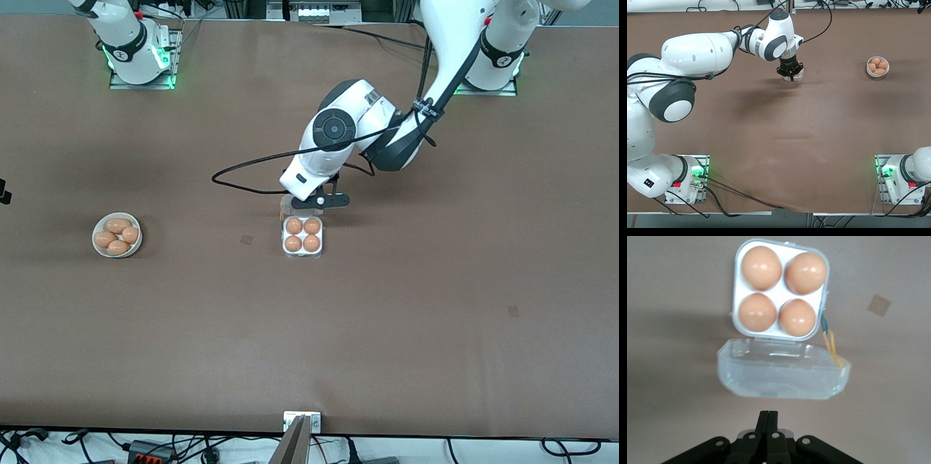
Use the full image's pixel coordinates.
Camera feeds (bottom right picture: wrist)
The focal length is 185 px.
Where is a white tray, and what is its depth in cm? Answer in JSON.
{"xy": [778, 297], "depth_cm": 20.8}
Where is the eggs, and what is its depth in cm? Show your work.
Position in the image: (761, 267)
Opposite edges: (746, 252), (775, 283)
Size in pixels = √((775 - 746)² + (283 - 252)²) = 42 px
Actual size ≈ 4.2 cm
Depth = focal length × actual size / size in pixels = 185 × 4.2 / 42 = 18.5 cm
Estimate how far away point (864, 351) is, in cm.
27.9
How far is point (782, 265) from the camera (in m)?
0.196
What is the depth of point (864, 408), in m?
0.313
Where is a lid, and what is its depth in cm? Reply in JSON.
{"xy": [784, 371], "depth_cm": 14.9}
